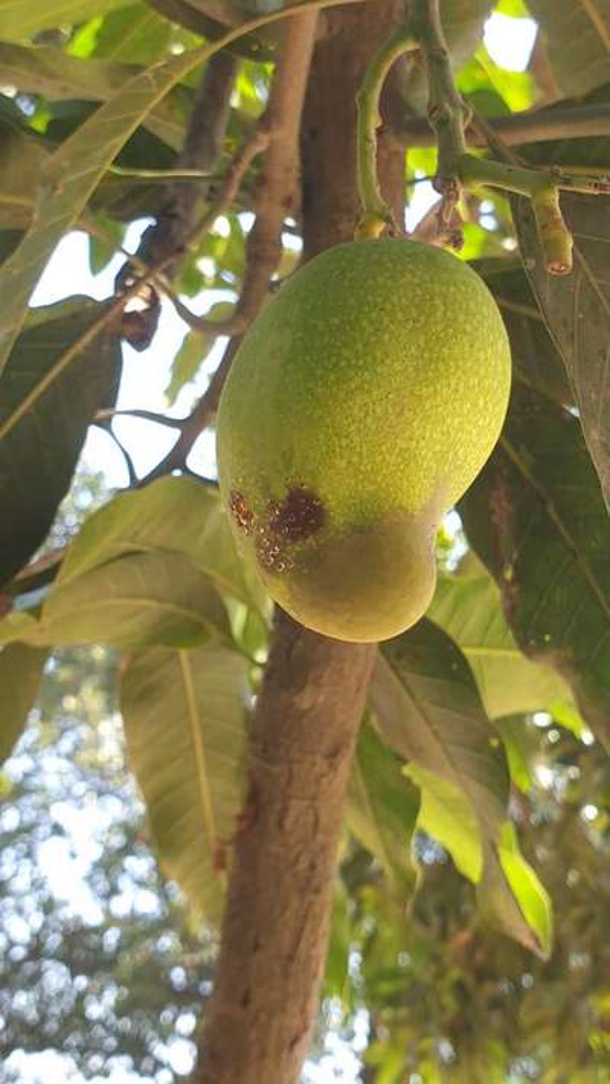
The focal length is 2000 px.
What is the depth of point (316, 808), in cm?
64.5
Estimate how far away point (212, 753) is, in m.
0.806
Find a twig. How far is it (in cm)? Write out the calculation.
Position in the image: (264, 223)
Endpoints: (182, 465), (314, 17)
Apparent size = √((314 − 182)² + (465 − 17)²) = 467 px
Physical size ≈ 15.3 cm
Distance = focal length × physical size ÷ apparent size = 2000 × 15.3 ÷ 467 = 65.5 cm
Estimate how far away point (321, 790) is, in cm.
64.4
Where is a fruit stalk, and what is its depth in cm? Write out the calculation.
Position in the image: (368, 134)
Endpoints: (363, 238), (391, 34)
Apparent size = √((391 − 363)² + (238 − 34)²) = 206 px
Physical size ≈ 4.9 cm
Distance = focal length × physical size ÷ apparent size = 2000 × 4.9 ÷ 206 = 47.6 cm
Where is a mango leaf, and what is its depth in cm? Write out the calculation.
Position in the image: (452, 760)
Endpoints: (403, 635), (537, 952)
Apparent size = √((537 − 403)² + (952 − 635)²) = 344 px
Physical size ≈ 12.2 cm
Distance = focal length × physical size ÷ apparent size = 2000 × 12.2 ÷ 344 = 70.9 cm
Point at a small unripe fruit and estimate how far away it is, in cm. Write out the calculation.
Position in the image: (362, 430)
Endpoints: (313, 625), (407, 241)
Apparent size = √((407 − 313)² + (625 − 241)²) = 395 px
Physical size ≈ 8.5 cm
Distance = focal length × physical size ÷ apparent size = 2000 × 8.5 ÷ 395 = 43.0 cm
